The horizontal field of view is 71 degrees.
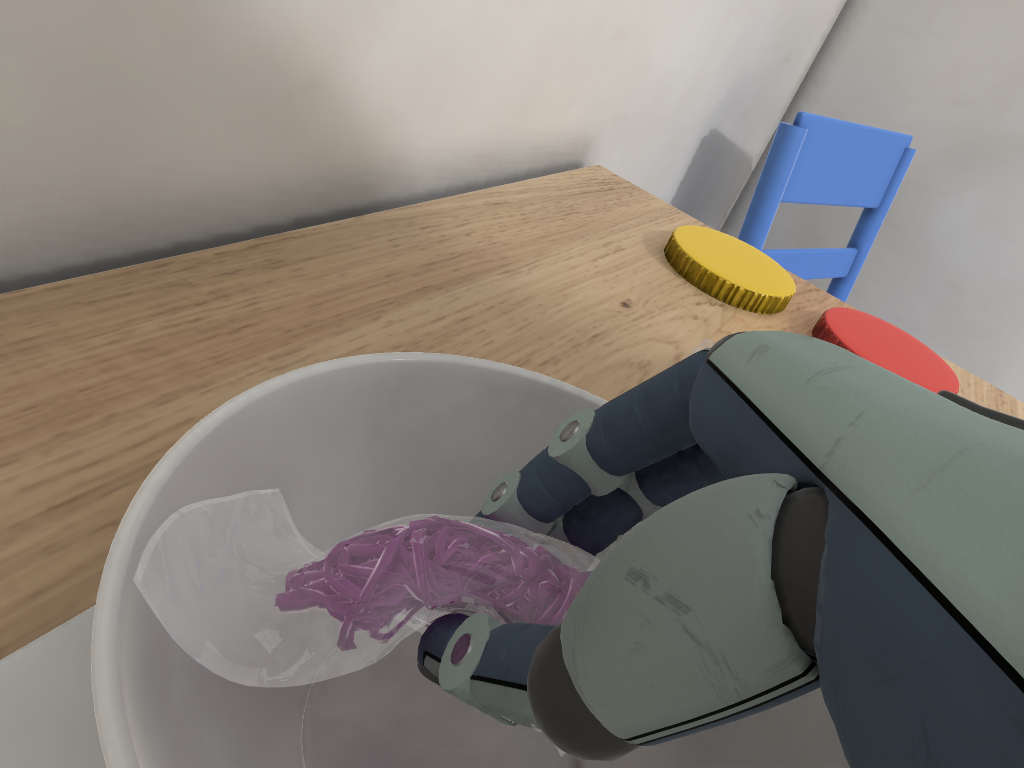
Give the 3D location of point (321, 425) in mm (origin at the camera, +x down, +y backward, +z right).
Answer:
(10, -181, -48)

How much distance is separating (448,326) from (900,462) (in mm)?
313

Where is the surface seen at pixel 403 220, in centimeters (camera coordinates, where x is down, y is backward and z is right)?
(-10.4, -45.3, -6.9)

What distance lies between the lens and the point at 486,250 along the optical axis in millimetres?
459

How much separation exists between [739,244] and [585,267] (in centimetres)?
17.2

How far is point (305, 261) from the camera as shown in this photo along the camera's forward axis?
376 millimetres

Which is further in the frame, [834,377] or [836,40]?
[836,40]

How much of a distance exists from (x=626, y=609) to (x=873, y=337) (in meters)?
0.508

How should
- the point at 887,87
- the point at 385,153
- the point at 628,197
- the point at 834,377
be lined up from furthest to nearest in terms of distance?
the point at 887,87 → the point at 628,197 → the point at 385,153 → the point at 834,377

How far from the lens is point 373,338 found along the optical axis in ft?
1.121

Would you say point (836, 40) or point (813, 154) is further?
point (836, 40)

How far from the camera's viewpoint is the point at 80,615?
177 mm

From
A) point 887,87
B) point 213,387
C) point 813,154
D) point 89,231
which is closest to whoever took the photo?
point 213,387

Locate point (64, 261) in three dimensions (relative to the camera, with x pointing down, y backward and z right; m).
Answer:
(-0.054, -0.313, -0.196)

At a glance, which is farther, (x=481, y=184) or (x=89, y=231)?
(x=481, y=184)

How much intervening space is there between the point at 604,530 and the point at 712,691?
3.05 inches

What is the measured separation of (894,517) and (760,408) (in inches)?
1.22

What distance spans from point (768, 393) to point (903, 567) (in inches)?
1.46

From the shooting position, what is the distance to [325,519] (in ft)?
0.613

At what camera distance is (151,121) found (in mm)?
308

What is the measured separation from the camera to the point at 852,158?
101.4 centimetres

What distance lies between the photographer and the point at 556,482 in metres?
0.145

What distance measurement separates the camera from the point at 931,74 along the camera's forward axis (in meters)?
1.166
